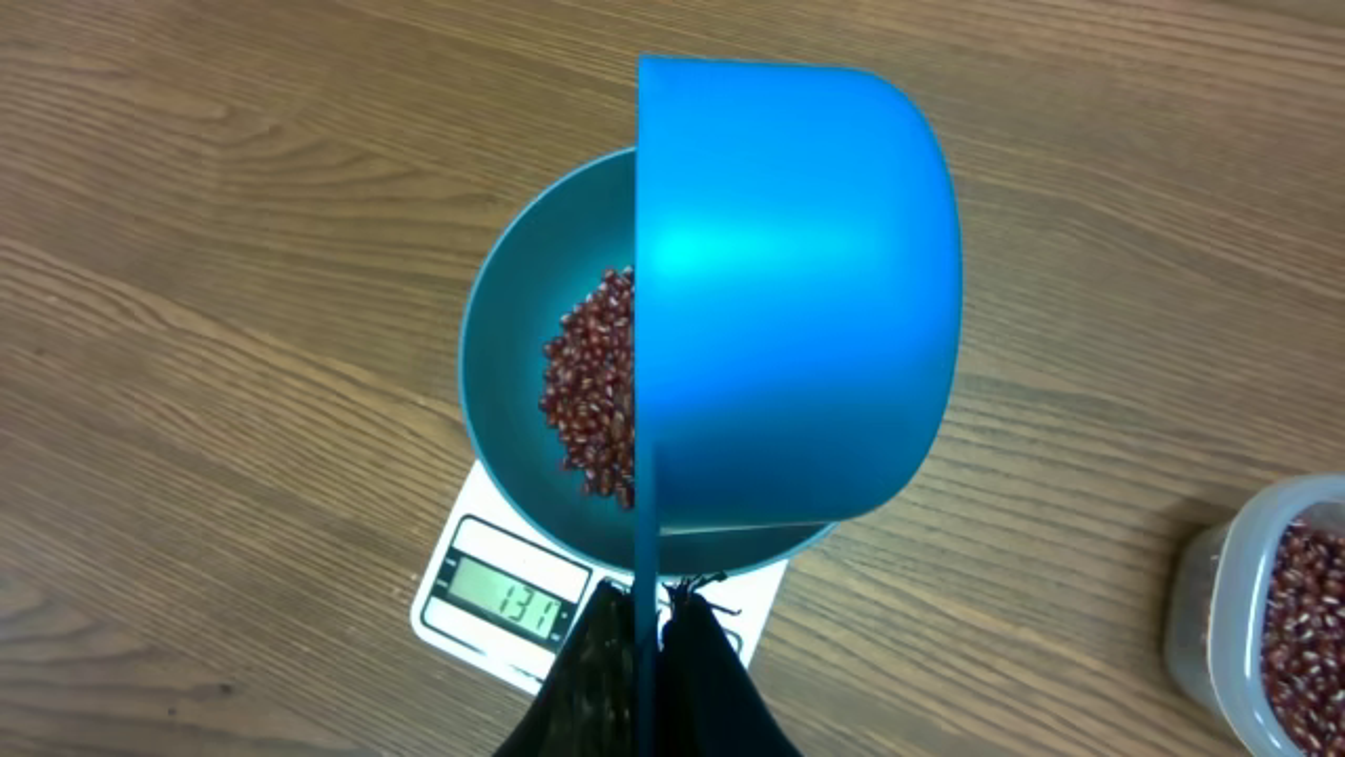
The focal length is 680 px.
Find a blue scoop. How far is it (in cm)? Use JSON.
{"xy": [801, 255], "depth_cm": 9.1}
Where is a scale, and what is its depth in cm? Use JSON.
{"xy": [507, 585], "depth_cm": 31.5}
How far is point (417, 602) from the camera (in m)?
0.319
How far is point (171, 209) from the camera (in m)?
0.400
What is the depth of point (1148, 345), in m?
0.340
